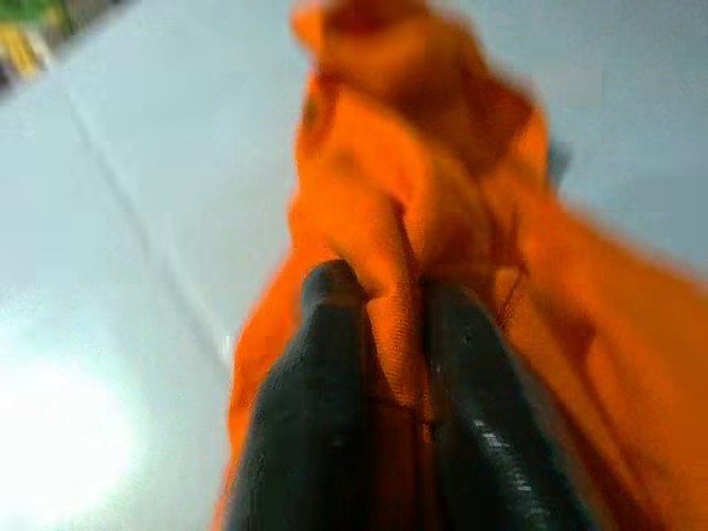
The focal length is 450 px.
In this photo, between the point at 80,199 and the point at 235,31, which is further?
the point at 235,31

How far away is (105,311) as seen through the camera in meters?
0.176

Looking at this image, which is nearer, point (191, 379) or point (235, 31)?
point (191, 379)

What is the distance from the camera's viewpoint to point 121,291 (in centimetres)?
18.2

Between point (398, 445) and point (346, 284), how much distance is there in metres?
0.029

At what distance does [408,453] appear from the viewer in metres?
0.068

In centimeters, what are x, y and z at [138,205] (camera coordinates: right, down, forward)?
(-10.9, -2.9, 22.2)

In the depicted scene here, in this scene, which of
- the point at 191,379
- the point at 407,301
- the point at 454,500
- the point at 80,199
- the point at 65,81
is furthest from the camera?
the point at 65,81

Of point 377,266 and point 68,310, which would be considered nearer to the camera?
point 377,266

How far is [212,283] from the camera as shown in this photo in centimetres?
18.2

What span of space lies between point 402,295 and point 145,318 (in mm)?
128

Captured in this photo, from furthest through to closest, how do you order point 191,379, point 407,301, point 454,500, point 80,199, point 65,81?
point 65,81 > point 80,199 > point 191,379 > point 407,301 > point 454,500

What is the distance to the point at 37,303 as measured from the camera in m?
0.181

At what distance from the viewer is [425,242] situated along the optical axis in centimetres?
9.4

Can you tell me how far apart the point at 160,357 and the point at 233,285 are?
0.038 meters

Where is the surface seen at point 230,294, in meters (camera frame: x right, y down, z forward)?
(-0.050, 0.012, 0.177)

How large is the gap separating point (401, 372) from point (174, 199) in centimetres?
18.7

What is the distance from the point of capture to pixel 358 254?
0.090 m

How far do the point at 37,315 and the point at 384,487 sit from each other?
6.81 inches

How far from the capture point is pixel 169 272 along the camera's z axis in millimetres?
188

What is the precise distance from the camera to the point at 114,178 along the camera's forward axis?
0.240 meters

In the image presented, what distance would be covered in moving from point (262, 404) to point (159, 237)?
16.6 cm

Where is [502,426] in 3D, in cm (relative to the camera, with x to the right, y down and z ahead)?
(1.9, 2.1, 5.9)
